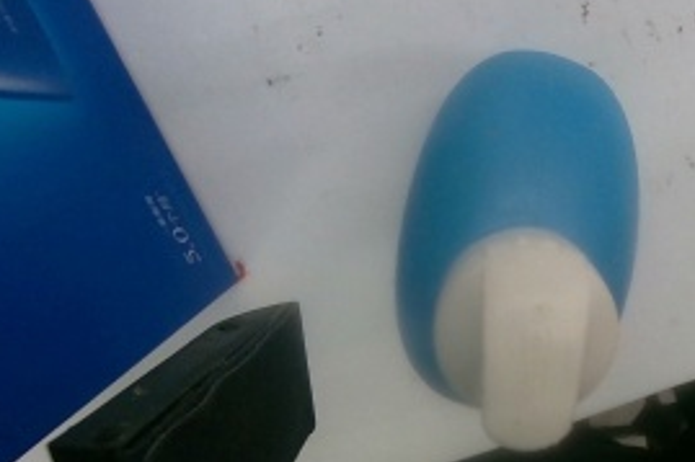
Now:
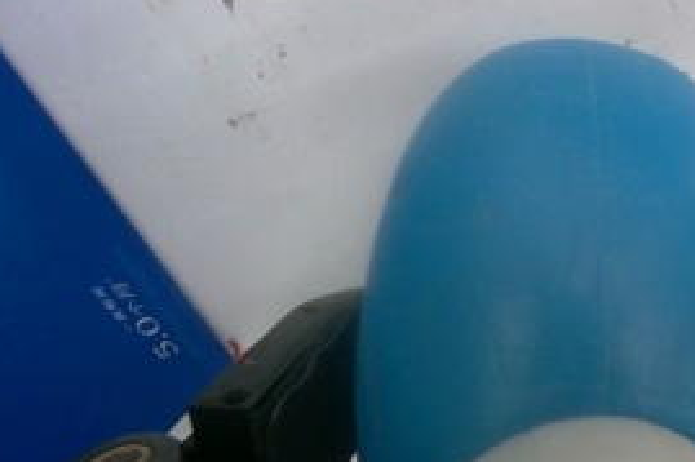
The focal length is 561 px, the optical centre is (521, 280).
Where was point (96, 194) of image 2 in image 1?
[148, 124]
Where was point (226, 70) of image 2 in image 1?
[271, 40]
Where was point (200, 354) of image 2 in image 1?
[214, 268]
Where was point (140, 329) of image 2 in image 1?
[175, 236]
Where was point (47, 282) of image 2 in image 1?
[114, 185]
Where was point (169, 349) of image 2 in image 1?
[194, 257]
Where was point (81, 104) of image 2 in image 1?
[146, 49]
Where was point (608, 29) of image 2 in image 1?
[577, 52]
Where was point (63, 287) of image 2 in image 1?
[124, 191]
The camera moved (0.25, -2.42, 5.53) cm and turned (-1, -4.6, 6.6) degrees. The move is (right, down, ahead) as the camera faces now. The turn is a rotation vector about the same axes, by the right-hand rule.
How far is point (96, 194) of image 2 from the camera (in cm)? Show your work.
Match in image 1: (148, 124)
Lens distortion: small
Without the rotation = (148, 124) rotated by (1, 4.6, -6.6) degrees = (193, 161)
Parallax in x = 193 - 96 = 97 px
Pixels from centre = 193 - 521 = -328 px
Depth = (focal length * move right - pixels from centre * move ahead) / parallax = (561 * 0.25 - (-328) * 5.53) / 97 = (140.25 - (-1813.84)) / 97 = 1954.09 / 97 = 20.1 cm
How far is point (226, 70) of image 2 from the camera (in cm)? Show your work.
Match in image 1: (271, 40)
Lens distortion: small
Without the rotation = (271, 40) rotated by (1, 4.6, -6.6) degrees = (296, 64)
Parallax in x = 296 - 226 = 70 px
Pixels from centre = 296 - 521 = -225 px
Depth = (focal length * move right - pixels from centre * move ahead) / parallax = (561 * 0.25 - (-225) * 5.53) / 70 = (140.25 - (-1244.25)) / 70 = 1384.5 / 70 = 19.8 cm
